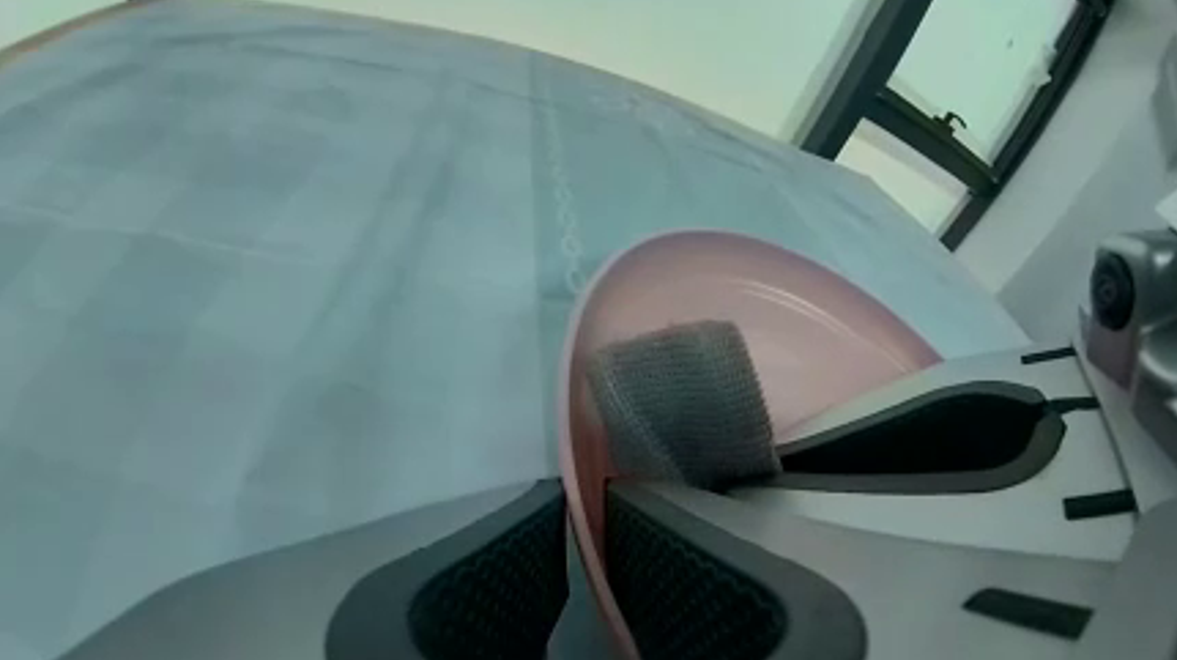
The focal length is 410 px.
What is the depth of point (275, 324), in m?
0.127
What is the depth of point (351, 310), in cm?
14.4
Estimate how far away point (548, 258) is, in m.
0.208
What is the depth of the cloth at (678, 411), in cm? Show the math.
Real size: about 4.9 cm
Edge pixels: (605, 430), (762, 391)
Size in pixels = sqrt((762 - 605)^2 + (430 - 391)^2) = 162 px
Depth = focal length * real size / size in pixels = 410 * 4.9 / 162 = 12.4 cm
